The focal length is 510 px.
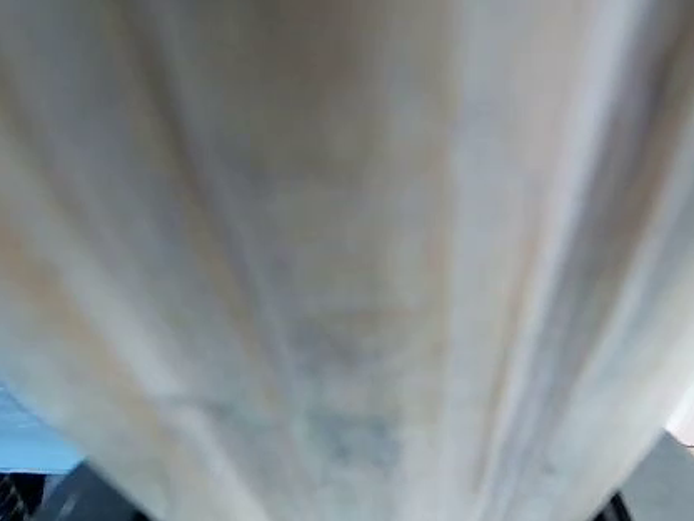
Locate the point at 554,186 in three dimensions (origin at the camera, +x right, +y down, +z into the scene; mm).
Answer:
(18, -6, 44)

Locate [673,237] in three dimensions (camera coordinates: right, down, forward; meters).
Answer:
(0.031, -0.002, 0.046)

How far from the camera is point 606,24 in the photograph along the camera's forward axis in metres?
0.040

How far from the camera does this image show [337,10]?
4.0cm

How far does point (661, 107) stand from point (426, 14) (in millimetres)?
21

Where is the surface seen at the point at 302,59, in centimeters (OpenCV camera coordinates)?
(-0.3, -1.5, 4.1)

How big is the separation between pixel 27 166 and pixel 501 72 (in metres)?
0.041

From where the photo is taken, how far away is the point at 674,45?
41 mm

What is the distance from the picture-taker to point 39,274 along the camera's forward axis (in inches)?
2.08

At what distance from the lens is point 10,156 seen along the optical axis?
1.86 inches

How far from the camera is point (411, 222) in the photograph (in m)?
0.045

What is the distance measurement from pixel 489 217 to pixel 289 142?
18 mm

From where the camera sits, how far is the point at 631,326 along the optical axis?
0.050m

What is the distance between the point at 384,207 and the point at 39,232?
0.108 ft

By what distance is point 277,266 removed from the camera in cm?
4.7

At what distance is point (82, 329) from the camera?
0.054m
